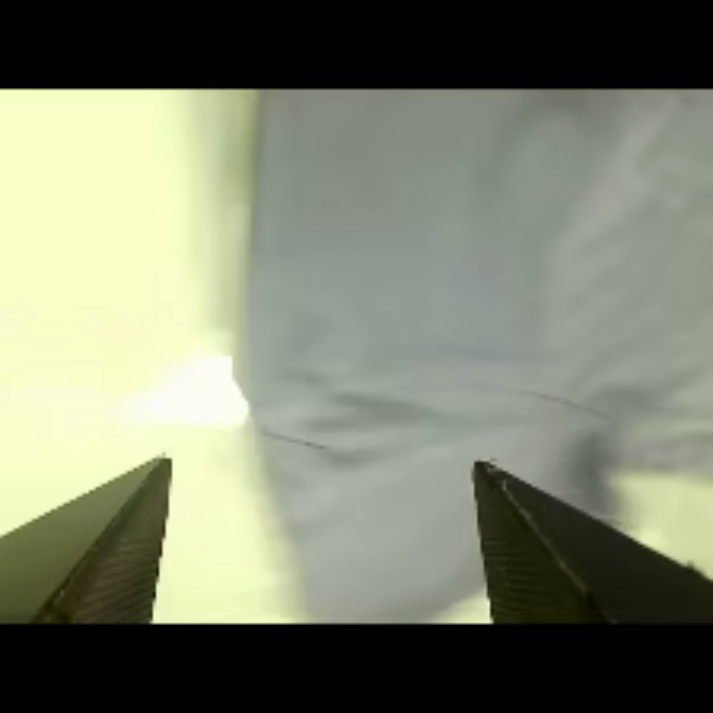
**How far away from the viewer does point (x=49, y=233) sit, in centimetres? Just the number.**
20.4

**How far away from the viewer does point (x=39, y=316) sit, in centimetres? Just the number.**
21.6

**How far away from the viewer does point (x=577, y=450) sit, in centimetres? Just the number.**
38.8

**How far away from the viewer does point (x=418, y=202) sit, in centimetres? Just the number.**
24.6

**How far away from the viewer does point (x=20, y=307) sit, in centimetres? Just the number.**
21.3

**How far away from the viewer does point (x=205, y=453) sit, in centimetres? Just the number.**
27.3

